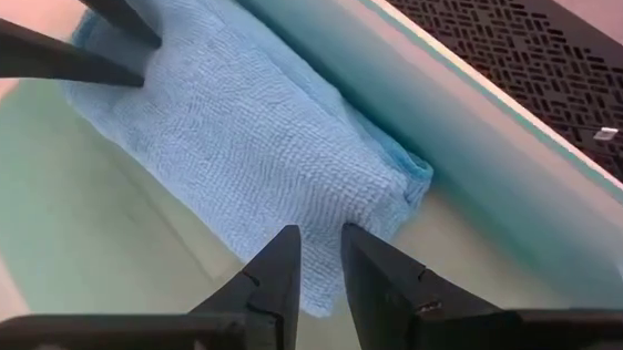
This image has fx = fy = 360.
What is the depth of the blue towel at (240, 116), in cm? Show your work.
Actual size ≈ 7.6 cm
Endpoints: (174, 195), (294, 53)
Size in the image = √((294 − 174)² + (195 − 53)²) = 186 px
Depth = focal length × actual size ÷ size in the image = 360 × 7.6 ÷ 186 = 14.7 cm
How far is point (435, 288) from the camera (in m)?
0.07
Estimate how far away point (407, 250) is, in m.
0.14
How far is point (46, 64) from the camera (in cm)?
12.4
